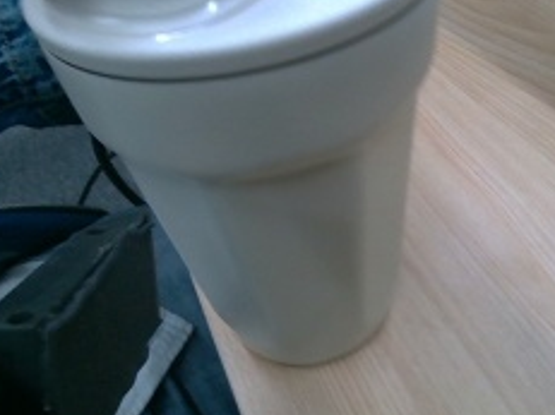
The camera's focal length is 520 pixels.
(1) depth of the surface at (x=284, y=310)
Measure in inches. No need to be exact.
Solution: 6 inches
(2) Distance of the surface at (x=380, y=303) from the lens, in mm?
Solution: 184 millimeters
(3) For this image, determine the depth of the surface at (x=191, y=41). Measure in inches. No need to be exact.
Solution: 3 inches
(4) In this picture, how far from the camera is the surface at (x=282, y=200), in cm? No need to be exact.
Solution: 12 centimeters
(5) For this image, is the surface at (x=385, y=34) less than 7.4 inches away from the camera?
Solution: yes
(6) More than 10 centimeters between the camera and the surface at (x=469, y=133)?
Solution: yes
